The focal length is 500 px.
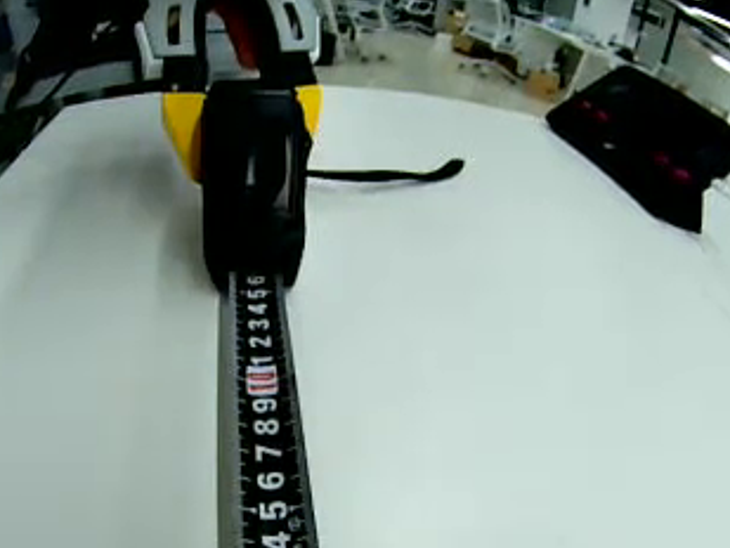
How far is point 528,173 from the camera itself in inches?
16.36

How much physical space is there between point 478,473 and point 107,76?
3.422 ft

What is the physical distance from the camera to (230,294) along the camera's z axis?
0.205 metres

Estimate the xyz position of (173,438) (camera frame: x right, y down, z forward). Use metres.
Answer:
(-0.066, 0.055, 0.157)

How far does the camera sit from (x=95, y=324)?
0.197m

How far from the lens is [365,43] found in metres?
4.339

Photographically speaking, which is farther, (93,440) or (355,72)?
(355,72)

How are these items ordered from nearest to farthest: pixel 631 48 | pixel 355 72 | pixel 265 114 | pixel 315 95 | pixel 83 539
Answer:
pixel 83 539 → pixel 265 114 → pixel 315 95 → pixel 355 72 → pixel 631 48

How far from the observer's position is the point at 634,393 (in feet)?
0.717

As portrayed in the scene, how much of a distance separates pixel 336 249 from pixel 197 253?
0.238 feet

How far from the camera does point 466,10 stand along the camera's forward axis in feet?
14.230

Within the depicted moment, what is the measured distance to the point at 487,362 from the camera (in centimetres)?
21.4

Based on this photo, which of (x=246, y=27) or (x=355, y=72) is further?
(x=355, y=72)

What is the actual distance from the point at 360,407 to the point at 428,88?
3.475 metres

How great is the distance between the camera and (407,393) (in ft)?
0.628

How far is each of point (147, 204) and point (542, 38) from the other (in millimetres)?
4618

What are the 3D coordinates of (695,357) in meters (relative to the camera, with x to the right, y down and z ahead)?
(0.204, 0.035, 0.257)

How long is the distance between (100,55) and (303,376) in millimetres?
1000

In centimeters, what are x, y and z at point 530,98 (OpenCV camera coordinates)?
(134.5, -149.1, 376.5)

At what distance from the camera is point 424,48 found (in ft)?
14.807

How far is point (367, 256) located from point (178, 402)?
130 mm

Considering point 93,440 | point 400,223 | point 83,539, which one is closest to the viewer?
point 83,539

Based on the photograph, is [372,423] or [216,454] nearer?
[216,454]
